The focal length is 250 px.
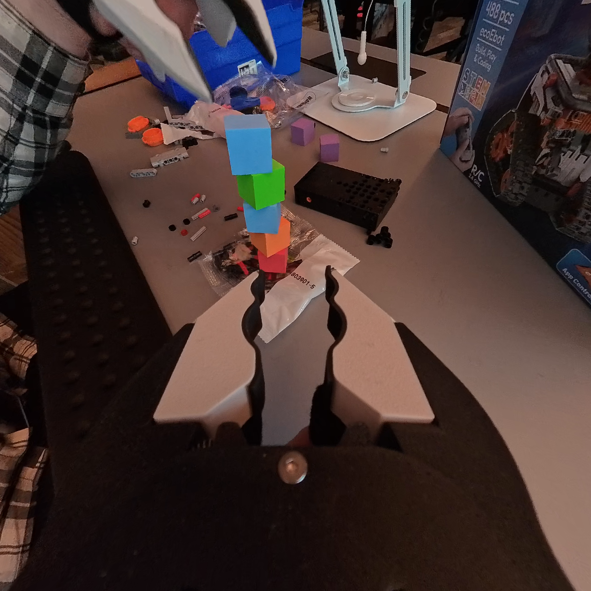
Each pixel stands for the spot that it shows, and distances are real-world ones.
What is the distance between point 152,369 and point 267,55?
6.73 inches

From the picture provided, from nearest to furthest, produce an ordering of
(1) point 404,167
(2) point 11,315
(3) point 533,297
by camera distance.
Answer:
(3) point 533,297
(1) point 404,167
(2) point 11,315

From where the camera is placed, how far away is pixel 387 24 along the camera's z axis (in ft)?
6.684

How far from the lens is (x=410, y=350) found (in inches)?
3.20

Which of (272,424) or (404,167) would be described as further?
(404,167)

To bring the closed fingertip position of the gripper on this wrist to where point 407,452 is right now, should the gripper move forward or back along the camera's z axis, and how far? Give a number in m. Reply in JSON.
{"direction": "back", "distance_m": 0.097}

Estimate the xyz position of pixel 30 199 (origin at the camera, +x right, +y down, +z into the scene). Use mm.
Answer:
(-352, -127, 329)

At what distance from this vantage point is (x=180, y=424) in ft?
0.198

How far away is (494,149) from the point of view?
0.254 meters

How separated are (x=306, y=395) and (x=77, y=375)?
0.590ft

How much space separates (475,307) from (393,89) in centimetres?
44.2

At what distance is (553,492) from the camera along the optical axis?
5.77 inches

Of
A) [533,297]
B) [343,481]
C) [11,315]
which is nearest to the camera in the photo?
[343,481]

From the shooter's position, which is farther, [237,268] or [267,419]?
[237,268]

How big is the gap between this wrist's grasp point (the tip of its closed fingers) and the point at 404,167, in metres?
0.274

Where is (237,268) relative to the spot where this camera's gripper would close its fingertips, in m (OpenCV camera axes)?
(-0.060, -0.012, 0.101)

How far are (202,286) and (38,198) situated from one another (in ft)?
0.933

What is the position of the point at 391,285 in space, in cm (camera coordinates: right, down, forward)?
(9.1, -0.9, 23.4)

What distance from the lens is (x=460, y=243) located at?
25.3 centimetres

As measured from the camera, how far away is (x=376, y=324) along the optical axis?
0.092 metres

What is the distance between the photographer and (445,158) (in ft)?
1.082

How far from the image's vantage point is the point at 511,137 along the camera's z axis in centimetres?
23.2

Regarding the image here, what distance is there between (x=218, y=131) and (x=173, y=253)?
0.820ft

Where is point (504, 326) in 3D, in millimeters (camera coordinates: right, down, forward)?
(171, 25, 203)

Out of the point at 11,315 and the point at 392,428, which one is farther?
the point at 11,315

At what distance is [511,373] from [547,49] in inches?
9.62

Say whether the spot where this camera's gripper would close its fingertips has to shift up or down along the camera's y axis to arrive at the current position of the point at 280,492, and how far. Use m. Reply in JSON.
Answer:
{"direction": "down", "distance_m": 0.051}
